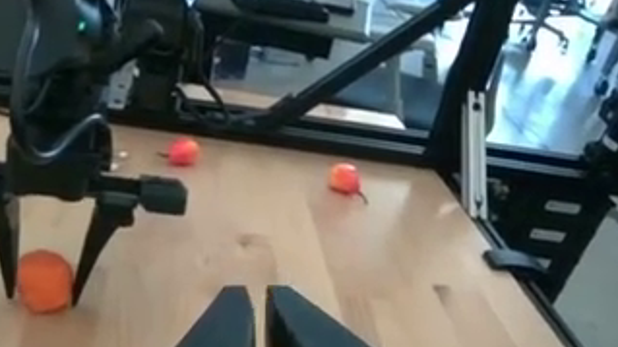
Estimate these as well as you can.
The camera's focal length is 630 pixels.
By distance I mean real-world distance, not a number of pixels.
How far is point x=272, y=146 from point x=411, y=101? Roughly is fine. 121cm.
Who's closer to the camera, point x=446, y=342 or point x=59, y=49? Point x=59, y=49.
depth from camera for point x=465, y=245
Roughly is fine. 66cm.
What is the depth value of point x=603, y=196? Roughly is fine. 87cm.
